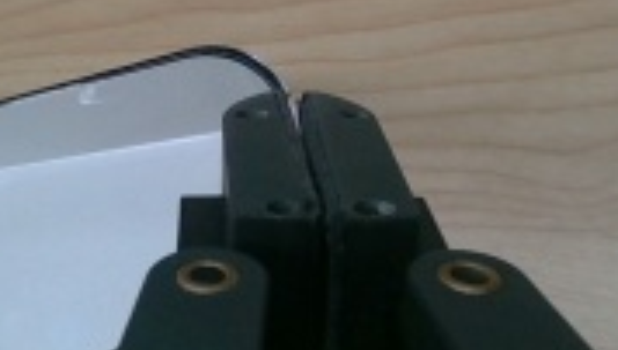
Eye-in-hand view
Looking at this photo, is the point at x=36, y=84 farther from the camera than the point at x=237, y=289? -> Yes
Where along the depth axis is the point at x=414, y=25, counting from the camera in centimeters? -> Roughly 19.0 cm from the viewpoint.
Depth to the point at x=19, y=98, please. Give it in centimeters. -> About 19.6 cm from the camera.
